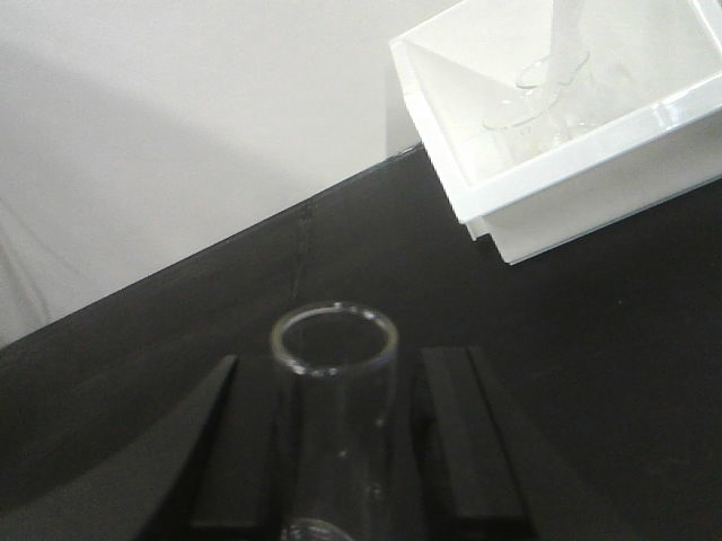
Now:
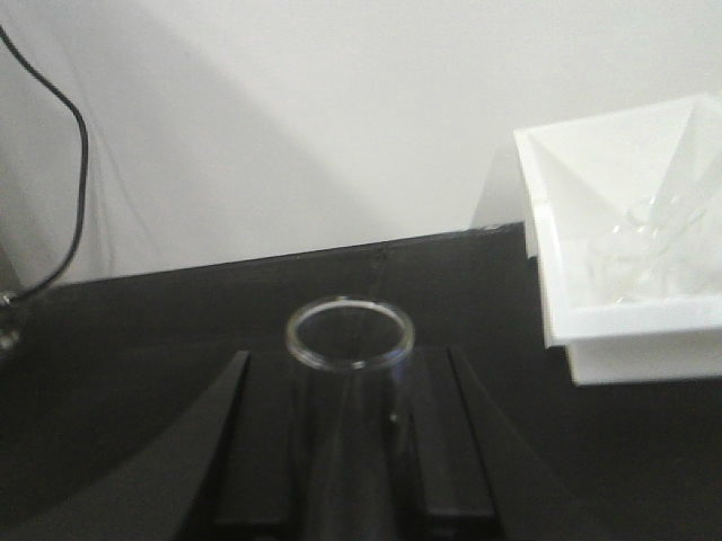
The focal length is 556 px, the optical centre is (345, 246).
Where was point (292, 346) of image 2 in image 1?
on the gripper
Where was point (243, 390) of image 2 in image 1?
on the gripper
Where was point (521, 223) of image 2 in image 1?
hidden
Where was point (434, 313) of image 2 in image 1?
[365, 248]
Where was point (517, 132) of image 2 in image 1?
[391, 41]
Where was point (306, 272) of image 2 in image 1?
[237, 252]
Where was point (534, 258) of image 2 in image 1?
hidden
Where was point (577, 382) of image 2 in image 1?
[508, 263]
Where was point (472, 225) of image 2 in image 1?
[388, 154]
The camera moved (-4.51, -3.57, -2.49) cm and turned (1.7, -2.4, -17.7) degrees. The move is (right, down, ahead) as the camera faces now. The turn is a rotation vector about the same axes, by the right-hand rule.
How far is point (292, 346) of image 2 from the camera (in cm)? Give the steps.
In image 1: it moves with the camera, so can't triangulate
Depth by eye ≈ 9.4 cm
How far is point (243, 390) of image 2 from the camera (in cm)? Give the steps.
In image 1: it moves with the camera, so can't triangulate
Depth by eye ≈ 9.8 cm
